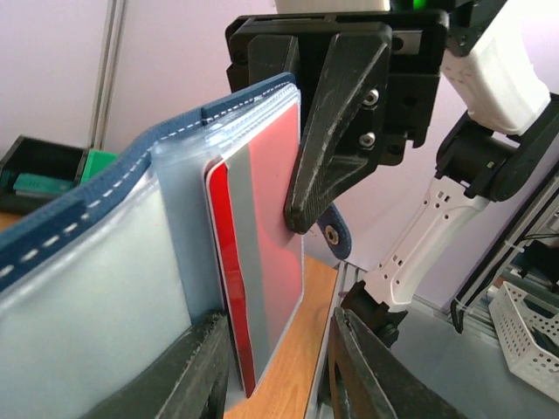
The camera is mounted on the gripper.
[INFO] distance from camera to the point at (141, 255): 0.064 meters
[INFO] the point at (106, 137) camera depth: 0.911 meters
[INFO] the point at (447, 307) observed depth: 0.800 meters
